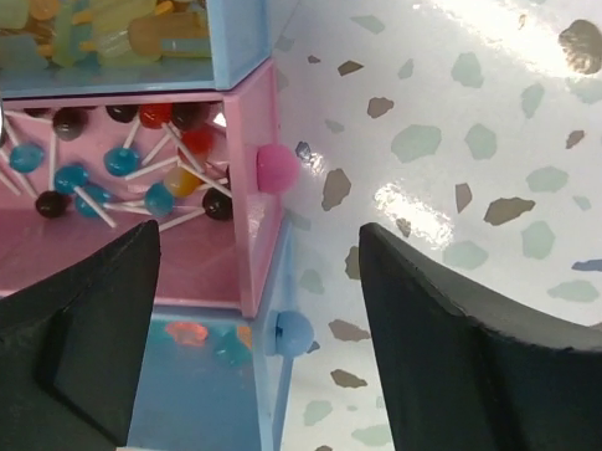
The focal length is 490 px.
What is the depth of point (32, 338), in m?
0.069
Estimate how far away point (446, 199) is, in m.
0.213
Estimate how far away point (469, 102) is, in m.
0.197
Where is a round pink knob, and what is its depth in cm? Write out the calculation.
Location: (278, 162)
Endpoints: (278, 144), (278, 193)
Size in pixels = 193 - 144 = 49 px
Actual size ≈ 1.8 cm
Depth = focal length · actual size / size in pixels = 490 · 1.8 / 49 = 18.0 cm
